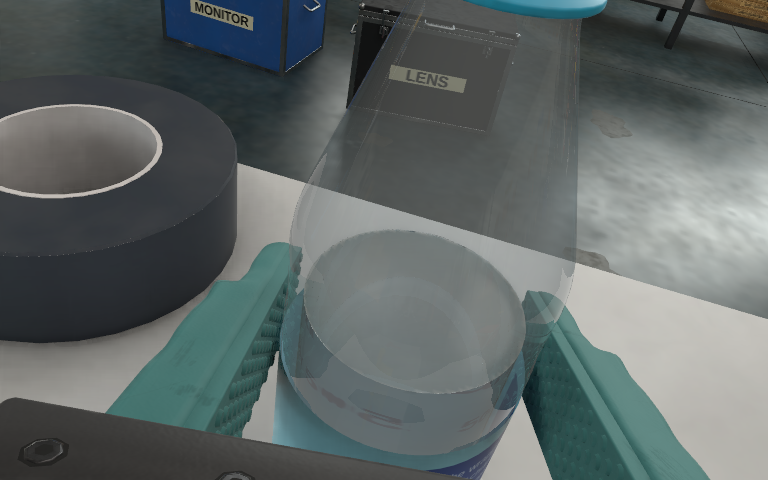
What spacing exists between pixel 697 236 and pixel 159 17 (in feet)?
8.64

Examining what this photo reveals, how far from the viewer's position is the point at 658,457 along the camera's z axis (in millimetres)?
105

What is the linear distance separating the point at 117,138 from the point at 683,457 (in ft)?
0.97

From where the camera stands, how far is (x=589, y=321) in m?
0.31

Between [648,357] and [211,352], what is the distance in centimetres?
25.3

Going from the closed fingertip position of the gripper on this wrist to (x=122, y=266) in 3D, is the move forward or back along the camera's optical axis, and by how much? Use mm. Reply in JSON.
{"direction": "forward", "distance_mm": 53}

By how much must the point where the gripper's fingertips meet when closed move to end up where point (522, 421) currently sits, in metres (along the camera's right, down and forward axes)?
(0.052, 0.059, 0.072)

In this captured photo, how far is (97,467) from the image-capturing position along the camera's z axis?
6.3cm

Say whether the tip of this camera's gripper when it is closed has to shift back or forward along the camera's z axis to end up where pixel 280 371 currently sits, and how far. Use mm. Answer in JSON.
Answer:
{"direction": "back", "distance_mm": 39}

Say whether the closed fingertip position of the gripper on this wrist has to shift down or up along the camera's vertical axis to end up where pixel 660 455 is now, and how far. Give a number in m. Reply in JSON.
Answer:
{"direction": "down", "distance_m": 0.019}

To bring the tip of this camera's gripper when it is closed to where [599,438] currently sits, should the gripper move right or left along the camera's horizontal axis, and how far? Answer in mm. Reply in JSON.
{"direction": "right", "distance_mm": 33}

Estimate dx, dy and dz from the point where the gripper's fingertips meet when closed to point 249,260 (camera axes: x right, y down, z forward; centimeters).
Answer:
(-7.6, -0.9, 12.2)

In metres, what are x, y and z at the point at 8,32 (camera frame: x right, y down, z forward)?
(-1.623, -0.897, 2.579)

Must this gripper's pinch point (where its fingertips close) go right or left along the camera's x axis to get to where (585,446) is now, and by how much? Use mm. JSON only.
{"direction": "right", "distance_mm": 33}

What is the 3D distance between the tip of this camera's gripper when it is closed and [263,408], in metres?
0.09

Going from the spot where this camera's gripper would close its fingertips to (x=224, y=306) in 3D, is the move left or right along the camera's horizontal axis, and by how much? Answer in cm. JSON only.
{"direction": "left", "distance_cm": 4.2}

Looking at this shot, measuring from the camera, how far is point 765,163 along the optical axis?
2.78 meters

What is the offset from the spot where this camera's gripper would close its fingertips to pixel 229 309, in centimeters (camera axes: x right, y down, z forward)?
(-4.1, -0.5, -5.6)

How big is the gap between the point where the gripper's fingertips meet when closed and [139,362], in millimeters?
131

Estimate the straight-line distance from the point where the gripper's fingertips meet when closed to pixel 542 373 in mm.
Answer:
48
